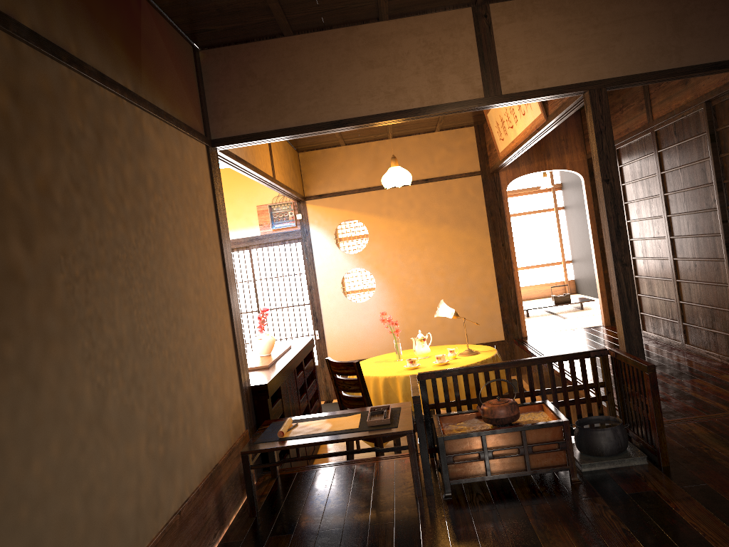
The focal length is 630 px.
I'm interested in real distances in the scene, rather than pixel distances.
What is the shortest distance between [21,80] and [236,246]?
19.4 feet

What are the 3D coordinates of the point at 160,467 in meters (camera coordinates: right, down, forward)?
(-0.79, 0.82, 2.44)

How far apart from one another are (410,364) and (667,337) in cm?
262

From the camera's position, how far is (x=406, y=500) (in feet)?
10.2

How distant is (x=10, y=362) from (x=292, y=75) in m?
2.59

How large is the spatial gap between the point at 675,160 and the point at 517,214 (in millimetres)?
6434

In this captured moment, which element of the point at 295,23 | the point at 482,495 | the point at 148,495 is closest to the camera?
the point at 148,495

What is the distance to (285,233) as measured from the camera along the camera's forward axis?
7.69 m

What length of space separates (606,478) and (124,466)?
7.20 ft

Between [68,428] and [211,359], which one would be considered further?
[211,359]

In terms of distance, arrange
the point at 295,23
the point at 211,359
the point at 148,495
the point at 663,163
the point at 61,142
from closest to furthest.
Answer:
1. the point at 61,142
2. the point at 148,495
3. the point at 211,359
4. the point at 295,23
5. the point at 663,163

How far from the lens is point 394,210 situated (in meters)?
7.63

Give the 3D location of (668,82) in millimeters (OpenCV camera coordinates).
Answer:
(2498, -1413, 5180)

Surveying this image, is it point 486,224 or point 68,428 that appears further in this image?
point 486,224

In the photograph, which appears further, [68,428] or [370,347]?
[370,347]

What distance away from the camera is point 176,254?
296 centimetres

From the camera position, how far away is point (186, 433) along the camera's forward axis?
2768mm

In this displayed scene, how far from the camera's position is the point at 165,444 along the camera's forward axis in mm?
2522

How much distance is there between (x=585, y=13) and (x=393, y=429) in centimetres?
261

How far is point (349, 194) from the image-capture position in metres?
7.66

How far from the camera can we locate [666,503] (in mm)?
2686

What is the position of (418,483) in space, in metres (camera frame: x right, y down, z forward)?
(0.27, 1.13, 3.13)

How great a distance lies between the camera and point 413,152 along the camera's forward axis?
762 centimetres
